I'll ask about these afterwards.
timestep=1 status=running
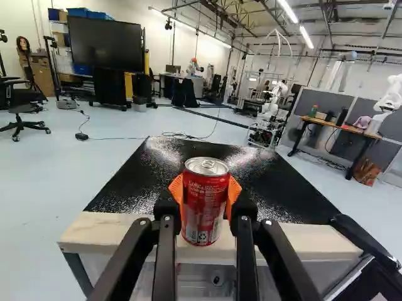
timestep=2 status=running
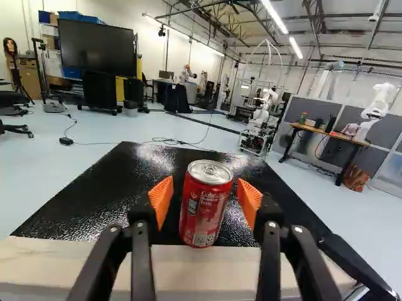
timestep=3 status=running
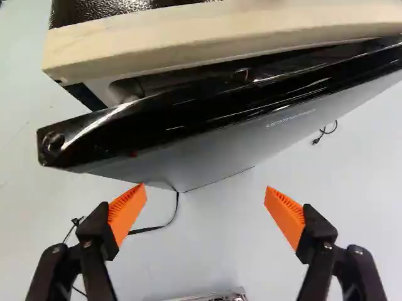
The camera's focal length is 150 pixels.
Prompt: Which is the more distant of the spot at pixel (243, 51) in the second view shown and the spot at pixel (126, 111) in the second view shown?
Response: the spot at pixel (243, 51) in the second view shown

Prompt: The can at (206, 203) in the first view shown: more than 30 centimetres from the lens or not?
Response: no

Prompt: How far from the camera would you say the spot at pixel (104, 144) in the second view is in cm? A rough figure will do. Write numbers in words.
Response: two hundred seventeen centimetres

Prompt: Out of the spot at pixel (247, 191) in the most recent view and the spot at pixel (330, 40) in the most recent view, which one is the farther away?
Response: the spot at pixel (247, 191) in the most recent view

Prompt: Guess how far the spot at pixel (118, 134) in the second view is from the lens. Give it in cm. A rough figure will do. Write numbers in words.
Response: two hundred sixty-five centimetres

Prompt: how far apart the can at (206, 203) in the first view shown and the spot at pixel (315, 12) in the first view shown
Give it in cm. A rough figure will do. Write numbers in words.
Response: eight hundred thirty-nine centimetres

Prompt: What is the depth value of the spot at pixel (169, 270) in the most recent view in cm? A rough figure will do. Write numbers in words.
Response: seventy-seven centimetres

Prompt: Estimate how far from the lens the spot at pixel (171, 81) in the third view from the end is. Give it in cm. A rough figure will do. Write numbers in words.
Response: six hundred fifty centimetres

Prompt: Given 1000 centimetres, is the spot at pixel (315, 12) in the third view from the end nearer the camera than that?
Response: yes

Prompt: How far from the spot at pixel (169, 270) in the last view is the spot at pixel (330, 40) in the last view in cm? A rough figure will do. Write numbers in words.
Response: ninety-nine centimetres

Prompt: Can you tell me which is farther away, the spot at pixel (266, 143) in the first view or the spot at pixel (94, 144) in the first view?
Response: the spot at pixel (266, 143) in the first view

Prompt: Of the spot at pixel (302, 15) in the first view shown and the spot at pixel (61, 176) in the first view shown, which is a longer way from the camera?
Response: the spot at pixel (302, 15) in the first view shown

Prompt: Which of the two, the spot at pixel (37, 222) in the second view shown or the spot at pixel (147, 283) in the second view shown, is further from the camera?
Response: the spot at pixel (37, 222) in the second view shown

